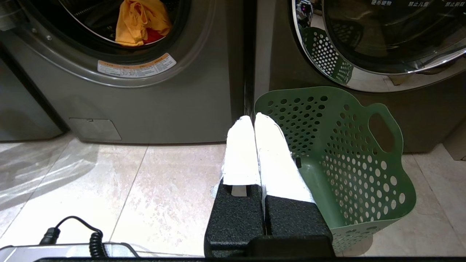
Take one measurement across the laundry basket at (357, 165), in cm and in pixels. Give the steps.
Physical span ~ 38.5 cm
Edges: (307, 87), (393, 221)
Span in pixels = sqrt((393 - 307)**2 + (221 - 87)**2) = 159 px
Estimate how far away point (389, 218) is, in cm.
50.0
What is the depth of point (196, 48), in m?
0.645
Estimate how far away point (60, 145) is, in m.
1.002
